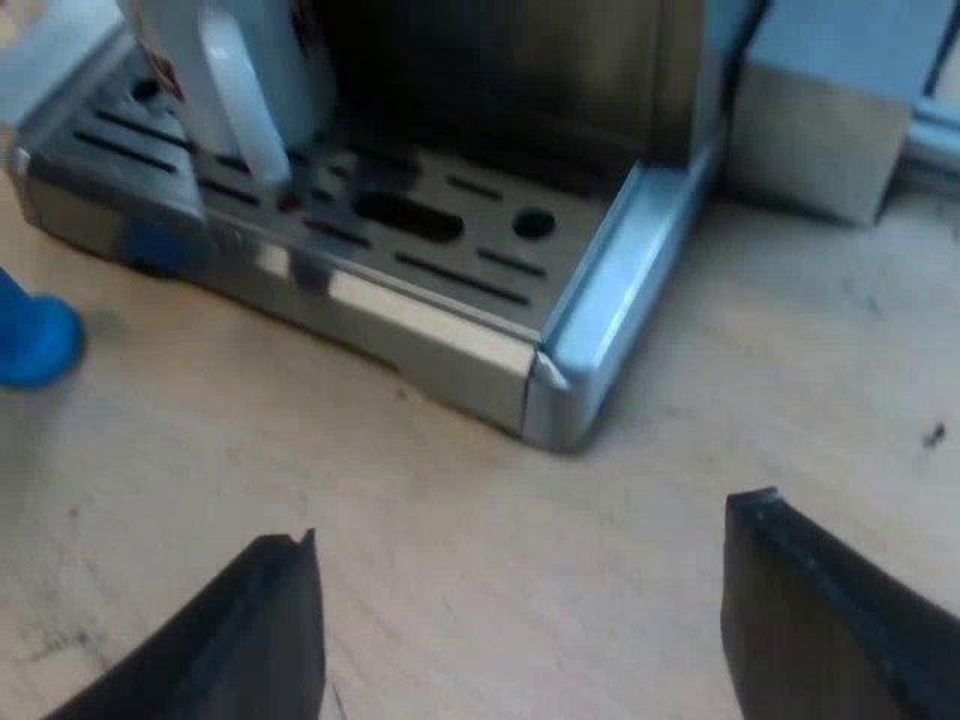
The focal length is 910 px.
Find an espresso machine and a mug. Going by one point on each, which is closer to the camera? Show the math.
Espresso machine: at (482, 225), depth ~ 40.7 cm
Mug: at (242, 66), depth ~ 35.7 cm
Compare the depths: 35.7 < 40.7
Closer to the camera: mug
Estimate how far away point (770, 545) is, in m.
0.102
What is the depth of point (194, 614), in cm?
9.3
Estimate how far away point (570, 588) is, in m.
0.380
